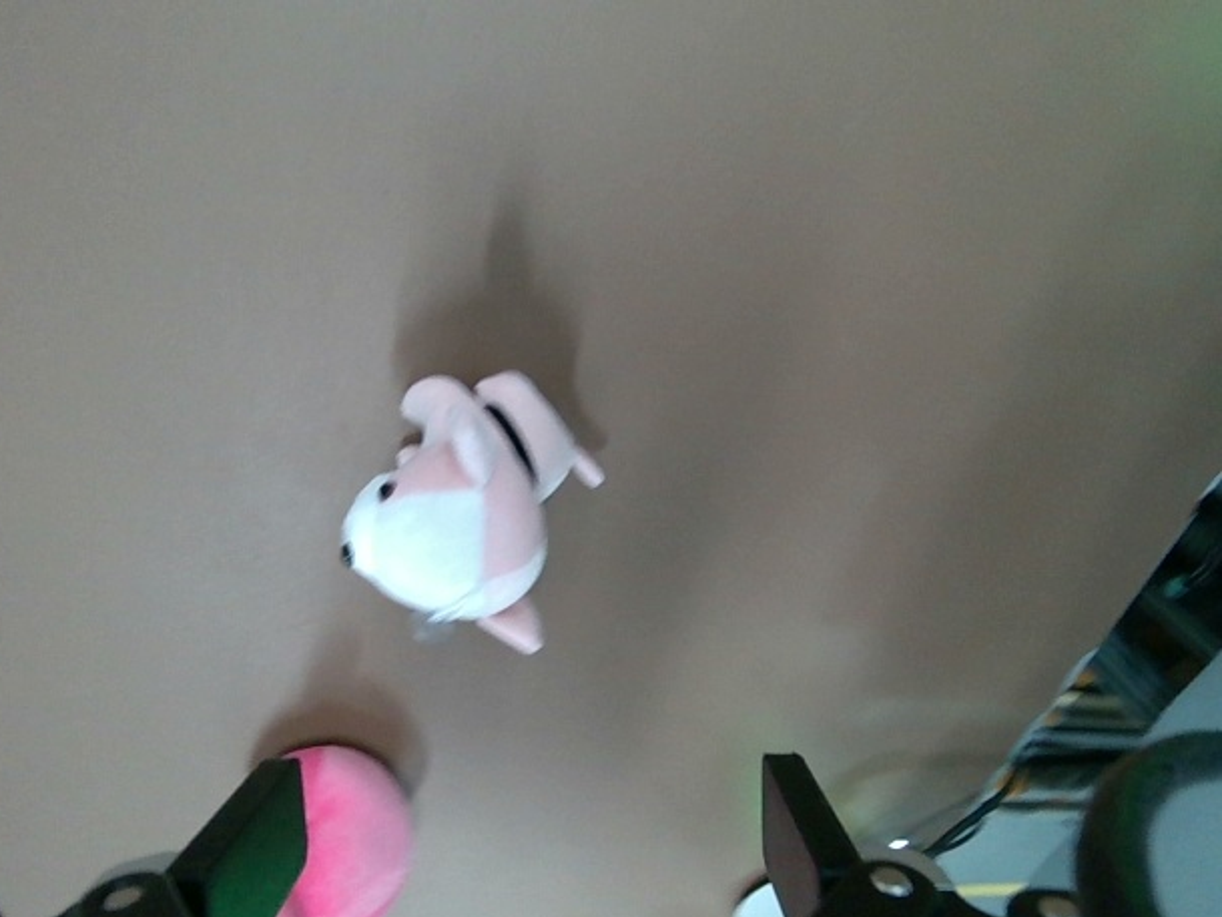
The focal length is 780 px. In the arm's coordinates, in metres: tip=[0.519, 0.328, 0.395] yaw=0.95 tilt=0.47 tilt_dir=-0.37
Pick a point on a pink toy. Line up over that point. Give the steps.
Pink toy: pixel (444, 530)
Where the gripper would land: (483, 248)
Gap right in the image ~ -0.033 m
Gap up in the image ~ -0.108 m
Image right, in the arm's axes = (cos(yaw), sin(yaw)) = (cos(0.95), sin(0.95)) = (0.582, 0.813)
Image up, in the arm's axes = (-sin(yaw), cos(yaw)) = (-0.813, 0.582)
Move = gap right * image right + gap up * image up = -0.033 * (0.582, 0.813) + (-0.108) * (-0.813, 0.582) = (0.069, -0.090) m
Goal = tip + move = (0.519, 0.328) + (0.069, -0.090) = (0.588, 0.238) m
Length of the move = sqrt(0.069**2 + (-0.090)**2) = 0.113 m
Lined up before the move (within 0.02 m)? 0.113 >= 0.02, so no
